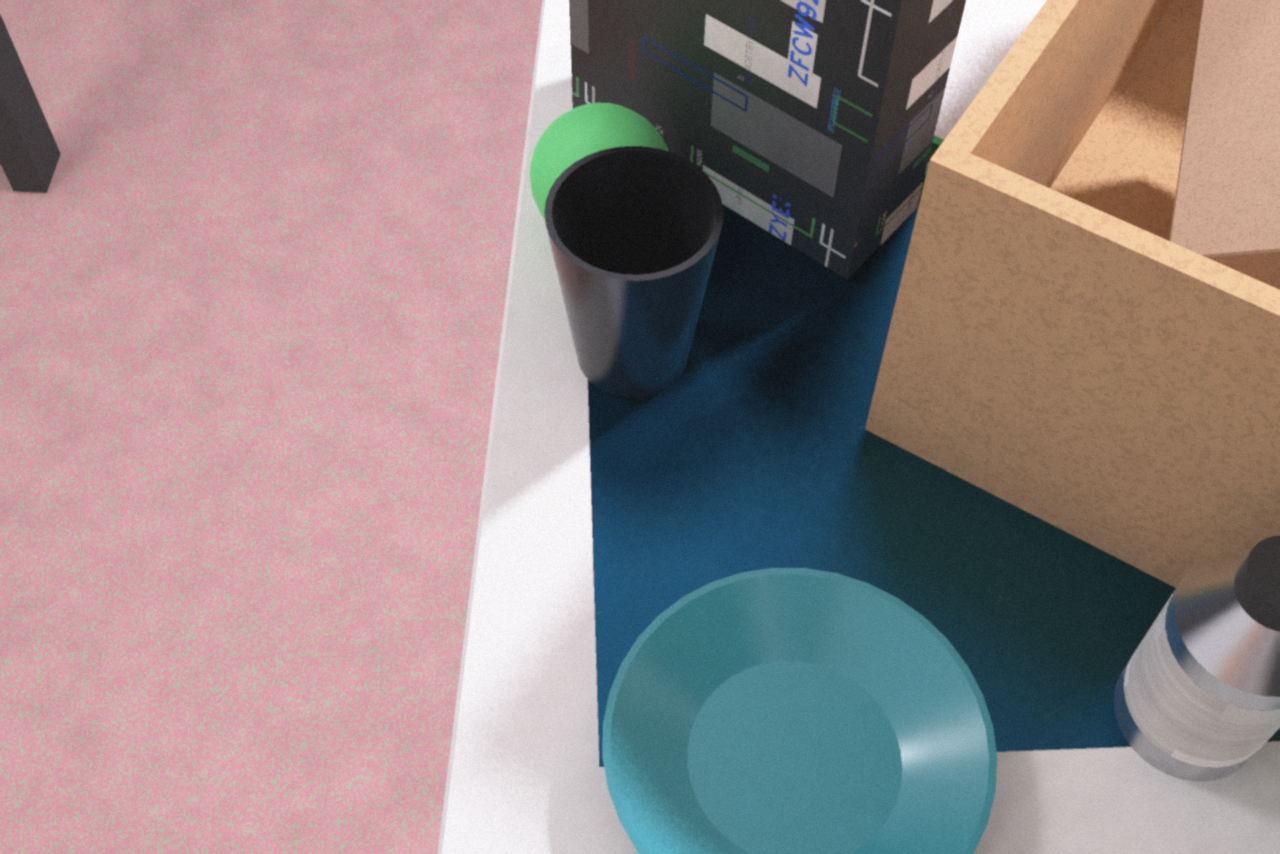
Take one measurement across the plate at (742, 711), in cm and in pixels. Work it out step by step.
Real size ≈ 14.4 cm
Edge pixels: (606, 711), (987, 711)
Size in pixels = 987 − 606 = 381 px
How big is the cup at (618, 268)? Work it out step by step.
Real size ≈ 10.8 cm
Edge pixels: (590, 381), (650, 147)
Size in pixels = √((650 − 590)² + (381 − 147)²) = 242 px
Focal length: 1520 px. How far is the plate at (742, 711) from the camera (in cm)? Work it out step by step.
Depth = focal length × real size ÷ size in pixels = 1520 × 14.4 ÷ 381 = 57.4 cm
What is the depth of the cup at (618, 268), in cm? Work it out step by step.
Depth = focal length × real size ÷ size in pixels = 1520 × 10.8 ÷ 242 = 67.8 cm
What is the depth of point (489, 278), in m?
1.934
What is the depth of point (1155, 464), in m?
0.584
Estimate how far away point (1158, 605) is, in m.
0.628
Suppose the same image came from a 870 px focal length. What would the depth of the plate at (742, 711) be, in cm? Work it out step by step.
Depth = focal length × real size ÷ size in pixels = 870 × 14.4 ÷ 381 = 32.9 cm
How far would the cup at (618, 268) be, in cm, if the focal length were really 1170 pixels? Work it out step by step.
Depth = focal length × real size ÷ size in pixels = 1170 × 10.8 ÷ 242 = 52.2 cm
